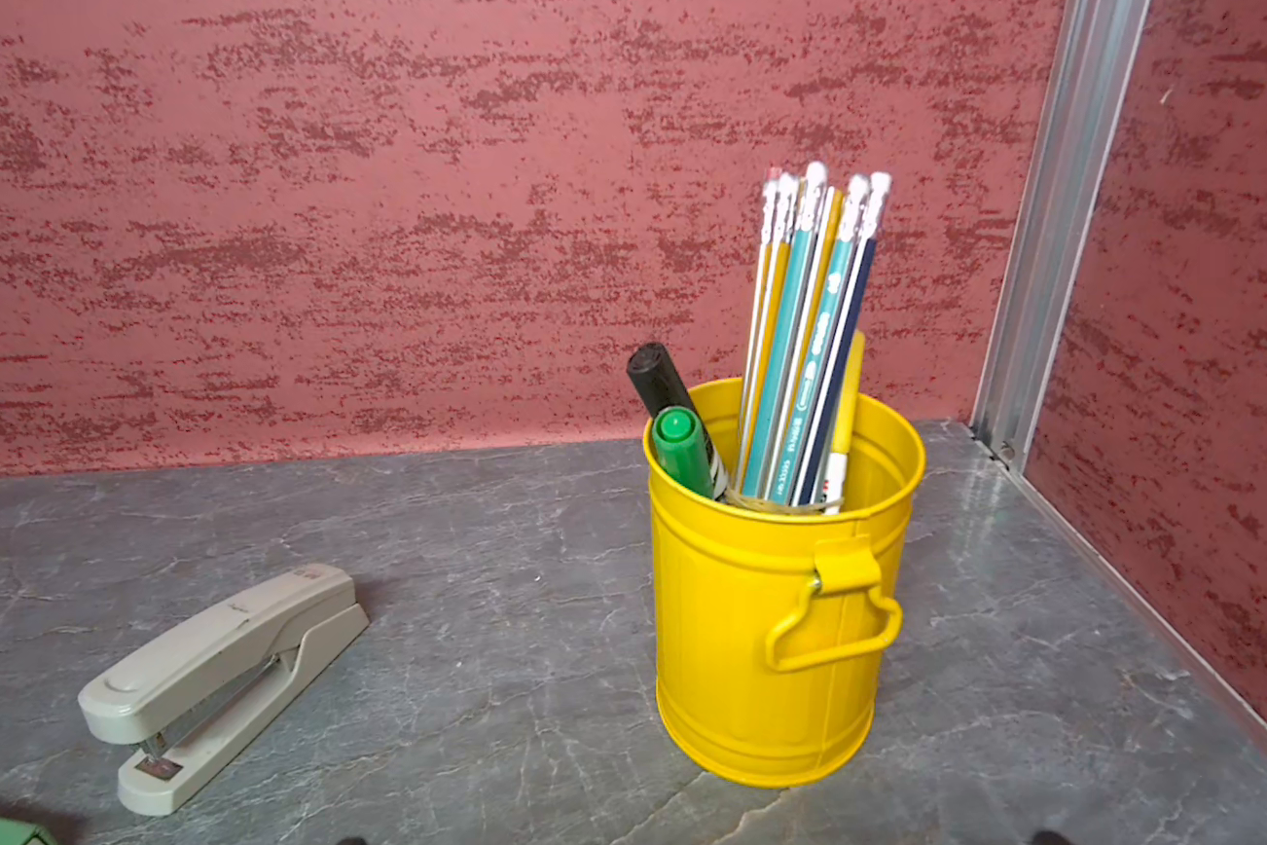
<question>From this photo, how wide is the beige stapler seen at (208,682)?
[A] 34 mm
[B] 23 mm
[C] 50 mm</question>
<answer>C</answer>
